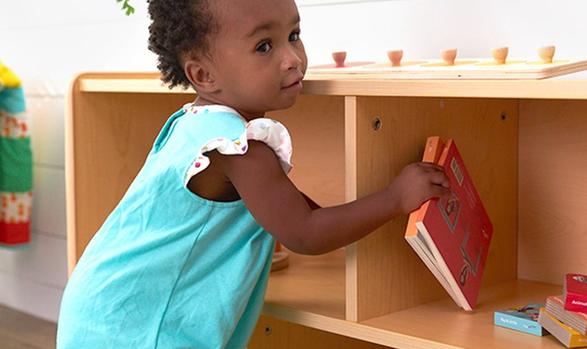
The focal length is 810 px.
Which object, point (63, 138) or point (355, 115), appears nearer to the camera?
point (355, 115)

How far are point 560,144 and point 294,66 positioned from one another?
50cm

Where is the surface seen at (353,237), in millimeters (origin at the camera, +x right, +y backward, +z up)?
(77, -1038, -80)

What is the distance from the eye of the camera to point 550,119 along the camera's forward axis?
131 cm

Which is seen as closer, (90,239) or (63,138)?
(90,239)

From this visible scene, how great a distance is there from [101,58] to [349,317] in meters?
1.19

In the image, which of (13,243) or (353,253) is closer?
(353,253)

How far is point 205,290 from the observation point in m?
1.10

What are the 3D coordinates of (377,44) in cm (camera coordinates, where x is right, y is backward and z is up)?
(16, -154, 25)

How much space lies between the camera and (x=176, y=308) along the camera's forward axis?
3.58 feet

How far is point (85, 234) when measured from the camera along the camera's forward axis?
1.48 metres

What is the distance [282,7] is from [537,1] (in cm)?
48

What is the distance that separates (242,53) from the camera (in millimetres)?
1056

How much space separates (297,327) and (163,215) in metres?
0.56

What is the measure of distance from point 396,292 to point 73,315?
1.49 ft

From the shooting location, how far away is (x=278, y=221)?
1.02 metres

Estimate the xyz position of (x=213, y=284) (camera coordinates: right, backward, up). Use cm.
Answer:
(-11, -110, -15)

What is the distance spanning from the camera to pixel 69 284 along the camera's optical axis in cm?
118

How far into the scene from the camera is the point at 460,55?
1422 mm

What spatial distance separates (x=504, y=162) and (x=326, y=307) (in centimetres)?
39

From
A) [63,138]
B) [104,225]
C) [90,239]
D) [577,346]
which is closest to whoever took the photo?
[577,346]

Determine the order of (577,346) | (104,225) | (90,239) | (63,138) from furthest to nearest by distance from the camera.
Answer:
(63,138) > (90,239) > (104,225) > (577,346)

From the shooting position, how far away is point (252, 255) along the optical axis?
3.65 ft
